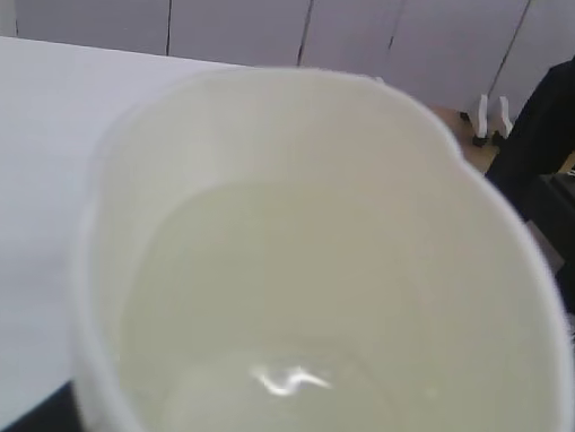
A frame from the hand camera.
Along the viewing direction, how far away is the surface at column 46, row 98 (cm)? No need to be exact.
35 centimeters
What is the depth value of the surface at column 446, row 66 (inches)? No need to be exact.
78 inches
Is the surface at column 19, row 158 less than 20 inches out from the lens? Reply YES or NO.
YES
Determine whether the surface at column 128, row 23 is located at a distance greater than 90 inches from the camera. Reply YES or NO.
NO
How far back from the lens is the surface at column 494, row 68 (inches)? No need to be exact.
80 inches
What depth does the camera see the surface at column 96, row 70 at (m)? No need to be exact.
0.39 meters
